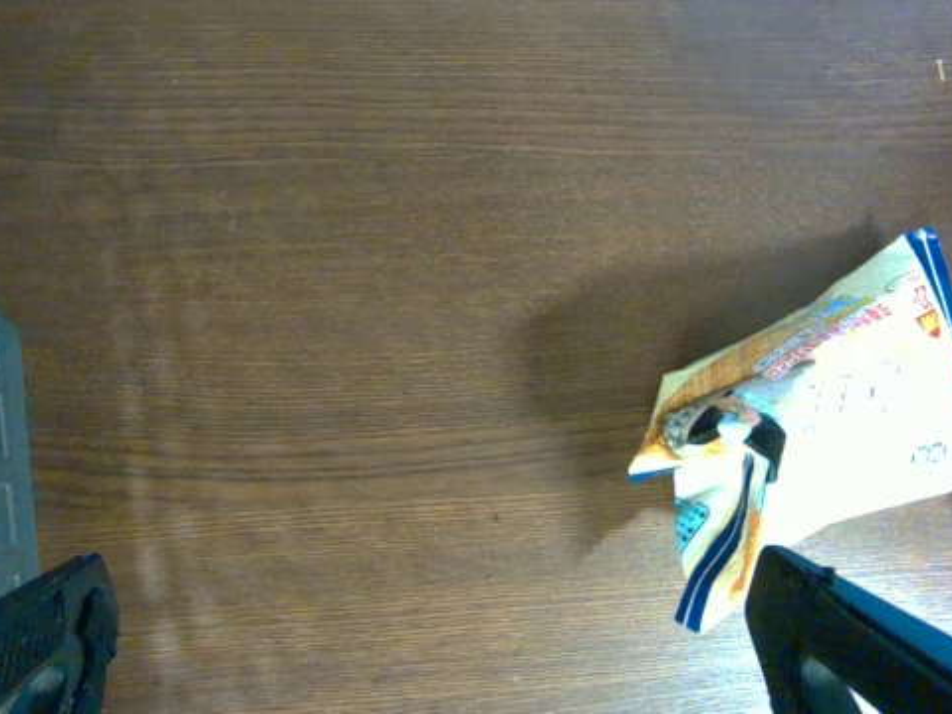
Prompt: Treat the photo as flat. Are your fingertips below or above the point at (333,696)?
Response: The fingertips appear above the point at (333,696) in the photo.

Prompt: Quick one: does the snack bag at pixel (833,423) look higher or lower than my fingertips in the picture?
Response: In the picture, the snack bag at pixel (833,423) appears higher than the fingertips.

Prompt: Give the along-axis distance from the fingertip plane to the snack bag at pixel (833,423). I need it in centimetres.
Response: 18.4 cm from the fingertips.

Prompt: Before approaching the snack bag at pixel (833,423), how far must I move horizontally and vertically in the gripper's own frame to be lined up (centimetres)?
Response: Move 18.6 cm to the right and 8.6 cm down.

